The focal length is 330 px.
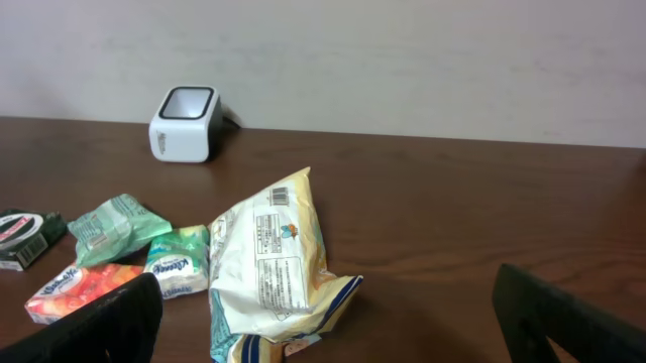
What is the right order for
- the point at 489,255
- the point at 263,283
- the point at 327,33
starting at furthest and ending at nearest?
1. the point at 327,33
2. the point at 489,255
3. the point at 263,283

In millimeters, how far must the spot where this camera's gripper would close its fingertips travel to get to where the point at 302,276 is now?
159

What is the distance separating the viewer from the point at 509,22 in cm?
49.4

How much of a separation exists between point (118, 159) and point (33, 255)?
0.217 metres

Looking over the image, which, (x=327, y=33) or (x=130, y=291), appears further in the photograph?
(x=327, y=33)

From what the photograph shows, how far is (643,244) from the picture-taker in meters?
0.360

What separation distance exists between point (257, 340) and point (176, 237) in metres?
0.150

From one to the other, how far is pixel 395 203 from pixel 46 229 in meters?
0.387

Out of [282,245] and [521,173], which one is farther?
[521,173]

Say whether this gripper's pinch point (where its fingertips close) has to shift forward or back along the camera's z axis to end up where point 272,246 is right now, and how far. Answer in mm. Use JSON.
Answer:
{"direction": "forward", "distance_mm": 172}

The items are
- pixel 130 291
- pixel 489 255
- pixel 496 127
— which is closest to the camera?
pixel 130 291

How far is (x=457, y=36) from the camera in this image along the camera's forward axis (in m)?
0.509

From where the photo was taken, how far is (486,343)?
0.258 metres

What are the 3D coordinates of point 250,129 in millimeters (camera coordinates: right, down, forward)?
(-130, -95, 616)

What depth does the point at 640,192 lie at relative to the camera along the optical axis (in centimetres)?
45.1

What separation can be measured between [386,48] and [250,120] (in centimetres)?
27.0

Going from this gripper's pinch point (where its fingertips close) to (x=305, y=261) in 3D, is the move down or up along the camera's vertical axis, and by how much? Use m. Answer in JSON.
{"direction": "down", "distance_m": 0.030}

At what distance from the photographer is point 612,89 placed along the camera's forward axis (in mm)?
531

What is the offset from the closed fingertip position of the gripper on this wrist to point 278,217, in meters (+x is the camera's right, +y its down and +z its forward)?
(-0.037, -0.002, 0.195)

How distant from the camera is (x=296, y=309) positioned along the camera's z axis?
22.3cm

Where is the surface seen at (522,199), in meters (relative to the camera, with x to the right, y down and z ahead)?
(0.268, 0.025, 0.431)

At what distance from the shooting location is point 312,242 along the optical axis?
281 millimetres

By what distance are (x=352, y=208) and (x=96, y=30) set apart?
528 mm

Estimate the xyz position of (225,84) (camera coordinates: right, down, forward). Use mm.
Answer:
(-167, -170, 578)

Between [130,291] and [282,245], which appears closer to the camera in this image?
[130,291]

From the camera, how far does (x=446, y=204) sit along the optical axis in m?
0.419

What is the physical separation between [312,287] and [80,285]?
0.625 feet
